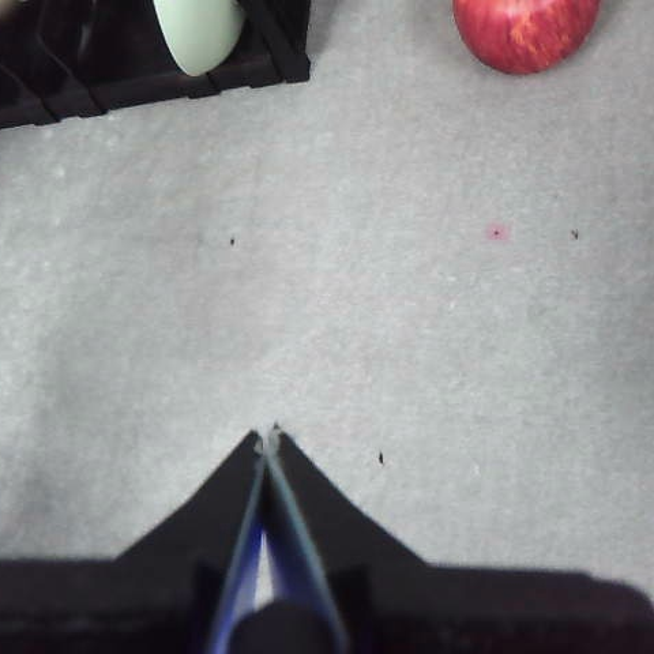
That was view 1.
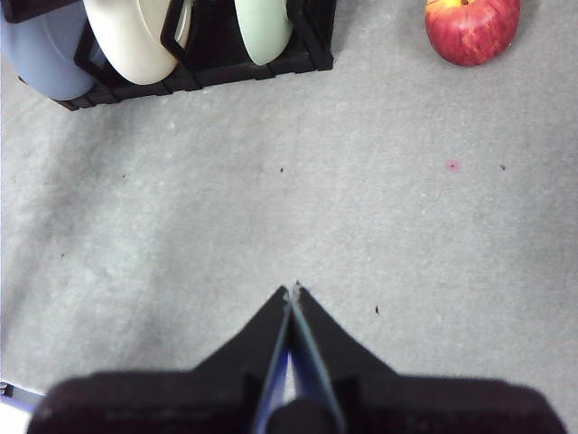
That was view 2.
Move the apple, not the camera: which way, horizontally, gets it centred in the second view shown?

left

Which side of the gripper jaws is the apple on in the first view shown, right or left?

right

